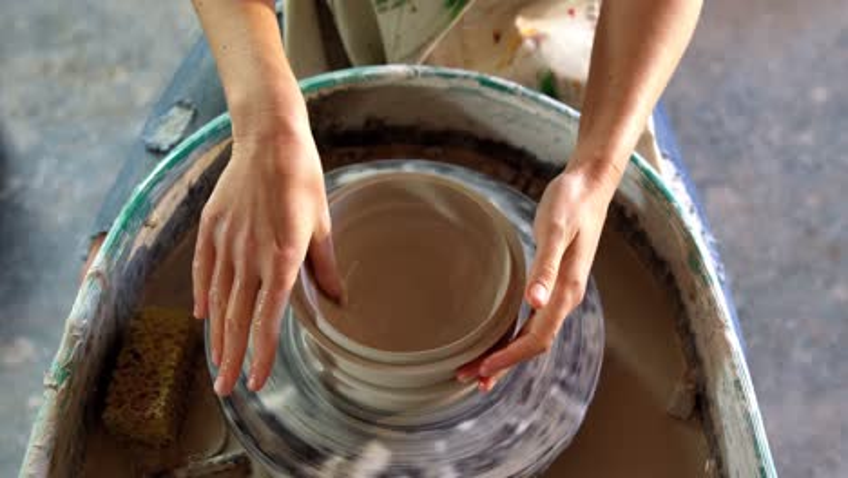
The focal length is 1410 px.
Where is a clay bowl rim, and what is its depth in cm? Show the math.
Position in the image: (448, 348)
Edges: (305, 325), (520, 247)
Size in the image = √((520 − 305)² + (325 − 247)²) = 229 px
Actual size ≈ 15.5 cm
Distance from the camera = focal length × actual size / size in the image = 1410 × 15.5 / 229 = 95.4 cm
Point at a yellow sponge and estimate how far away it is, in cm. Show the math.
Position in the image: (153, 377)
Edges: (134, 440), (171, 310)
Size in the image = √((171 − 134)² + (440 − 310)²) = 135 px
Actual size ≈ 10.0 cm
Distance from the camera = focal length × actual size / size in the image = 1410 × 10.0 / 135 = 104.4 cm
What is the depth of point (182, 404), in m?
1.055
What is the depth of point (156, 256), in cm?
111.1
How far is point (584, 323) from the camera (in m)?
1.041
